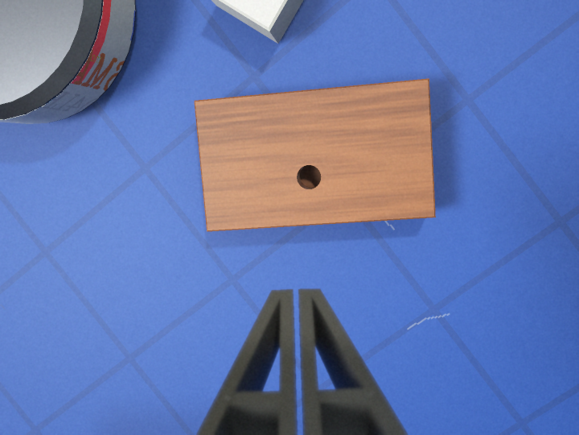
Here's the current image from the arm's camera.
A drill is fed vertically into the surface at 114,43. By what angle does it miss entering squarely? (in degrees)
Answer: 90
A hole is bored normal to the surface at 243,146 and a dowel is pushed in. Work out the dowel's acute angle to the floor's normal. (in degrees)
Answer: 0
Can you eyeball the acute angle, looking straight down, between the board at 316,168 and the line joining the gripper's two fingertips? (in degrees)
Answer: 3
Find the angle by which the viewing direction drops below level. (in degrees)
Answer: 80
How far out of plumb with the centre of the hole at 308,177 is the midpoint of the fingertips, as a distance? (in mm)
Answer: 19
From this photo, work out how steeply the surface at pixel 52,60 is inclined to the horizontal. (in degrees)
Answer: 0
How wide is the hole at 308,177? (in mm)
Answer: 8
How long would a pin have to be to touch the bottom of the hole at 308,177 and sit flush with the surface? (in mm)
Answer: 11
